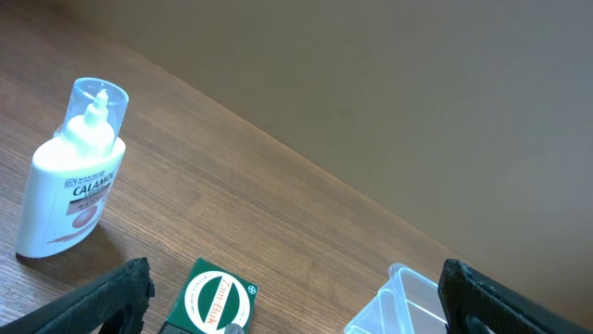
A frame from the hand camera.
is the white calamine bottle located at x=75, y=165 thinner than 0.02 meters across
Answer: no
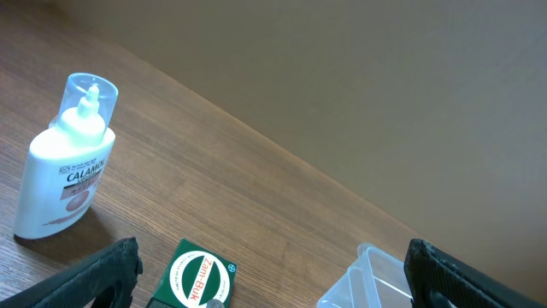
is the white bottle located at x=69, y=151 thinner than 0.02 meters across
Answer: no
